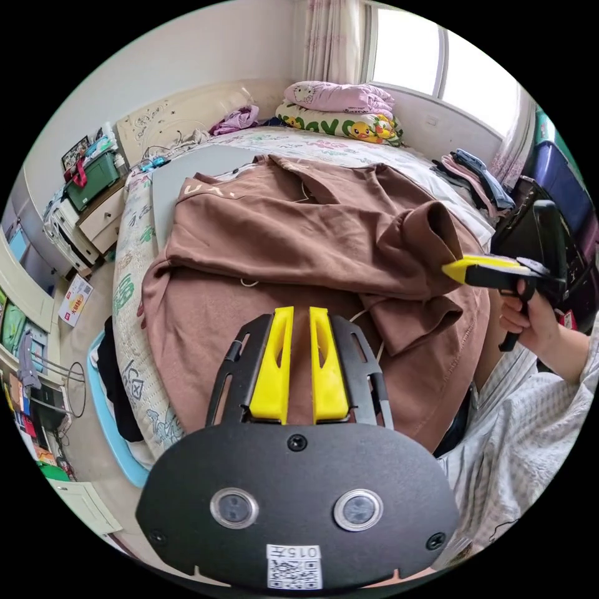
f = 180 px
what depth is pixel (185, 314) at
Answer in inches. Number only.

8

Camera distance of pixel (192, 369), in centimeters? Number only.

17

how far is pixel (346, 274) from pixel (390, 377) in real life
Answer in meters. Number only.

0.13

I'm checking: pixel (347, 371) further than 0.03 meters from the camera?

Yep.

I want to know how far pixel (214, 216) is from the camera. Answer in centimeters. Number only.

29

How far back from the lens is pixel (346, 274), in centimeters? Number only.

20

